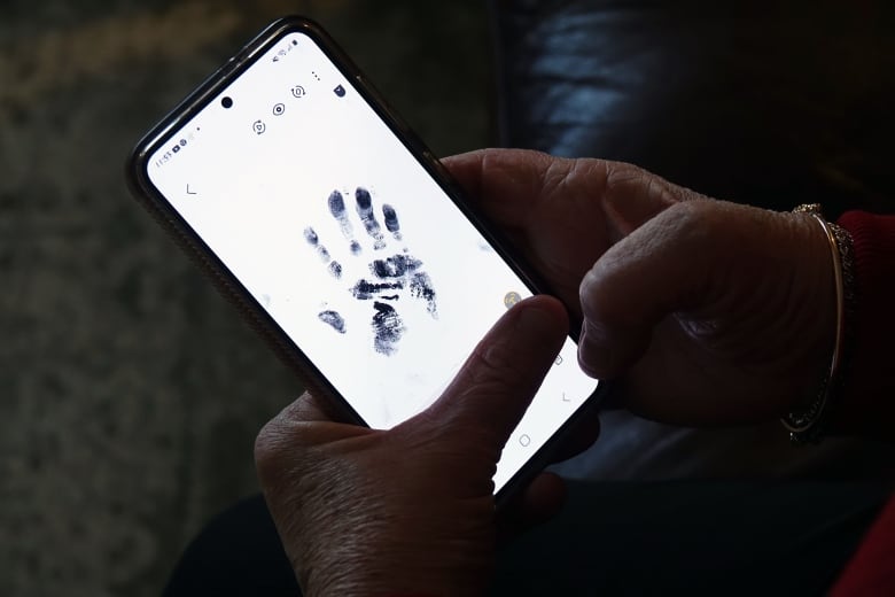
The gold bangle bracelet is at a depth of 37 centimetres.
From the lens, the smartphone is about 39 centimetres away.
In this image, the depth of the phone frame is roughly 38 centimetres.
